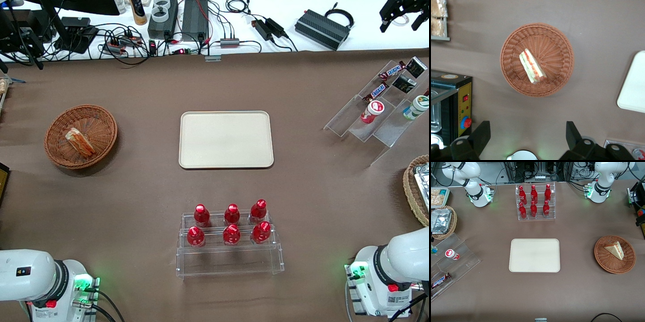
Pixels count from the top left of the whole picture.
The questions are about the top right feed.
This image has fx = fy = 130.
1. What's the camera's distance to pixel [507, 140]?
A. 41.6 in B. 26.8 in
B. 26.8 in
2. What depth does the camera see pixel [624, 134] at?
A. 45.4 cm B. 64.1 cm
B. 64.1 cm
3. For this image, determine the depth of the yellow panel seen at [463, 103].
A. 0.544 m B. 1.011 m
A. 0.544 m
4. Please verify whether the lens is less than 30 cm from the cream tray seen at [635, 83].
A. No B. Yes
A. No
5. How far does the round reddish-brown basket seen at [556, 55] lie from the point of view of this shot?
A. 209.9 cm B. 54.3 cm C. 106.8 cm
B. 54.3 cm
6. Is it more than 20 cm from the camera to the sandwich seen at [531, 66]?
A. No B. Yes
B. Yes
